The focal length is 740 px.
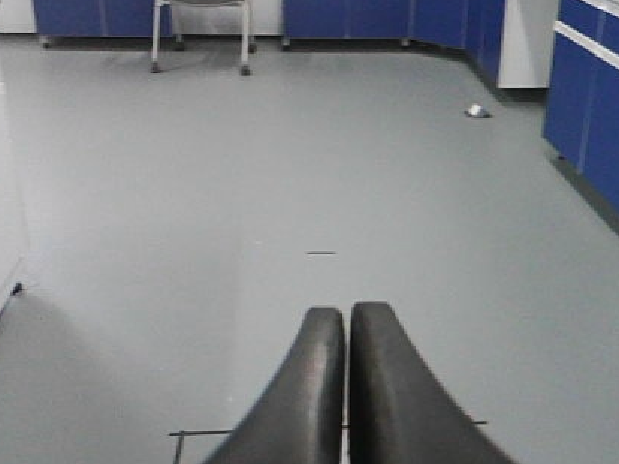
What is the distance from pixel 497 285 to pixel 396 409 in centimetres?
197.0

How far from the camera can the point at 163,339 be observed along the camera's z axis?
179.3cm

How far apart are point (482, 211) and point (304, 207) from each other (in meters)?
0.592

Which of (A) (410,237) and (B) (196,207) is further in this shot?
(B) (196,207)

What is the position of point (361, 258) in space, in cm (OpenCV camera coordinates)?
(15.0, 7.5, 214.1)

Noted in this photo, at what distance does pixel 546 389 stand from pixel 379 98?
2285mm

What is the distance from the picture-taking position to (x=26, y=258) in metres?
2.043

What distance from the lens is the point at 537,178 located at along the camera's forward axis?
106.84 inches

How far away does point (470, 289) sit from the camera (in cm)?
197.5

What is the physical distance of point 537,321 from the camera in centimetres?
183.9

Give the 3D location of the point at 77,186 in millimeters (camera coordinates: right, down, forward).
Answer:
(-816, -164, 2646)

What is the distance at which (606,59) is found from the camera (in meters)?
2.298

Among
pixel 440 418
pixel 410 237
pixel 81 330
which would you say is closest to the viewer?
pixel 440 418

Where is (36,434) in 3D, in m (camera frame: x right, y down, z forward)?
(-0.531, 0.393, 1.522)

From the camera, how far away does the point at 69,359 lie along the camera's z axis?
1.735 m

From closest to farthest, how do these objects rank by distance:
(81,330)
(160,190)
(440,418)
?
(440,418) < (81,330) < (160,190)

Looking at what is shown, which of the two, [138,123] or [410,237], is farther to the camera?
[138,123]

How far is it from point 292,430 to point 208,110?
3.436 metres

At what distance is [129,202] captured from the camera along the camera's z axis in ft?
8.212

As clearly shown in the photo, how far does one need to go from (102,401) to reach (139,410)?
0.289 feet

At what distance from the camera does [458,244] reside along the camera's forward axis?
2.211m

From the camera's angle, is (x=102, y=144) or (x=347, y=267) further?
(x=102, y=144)

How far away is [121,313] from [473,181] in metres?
1.365
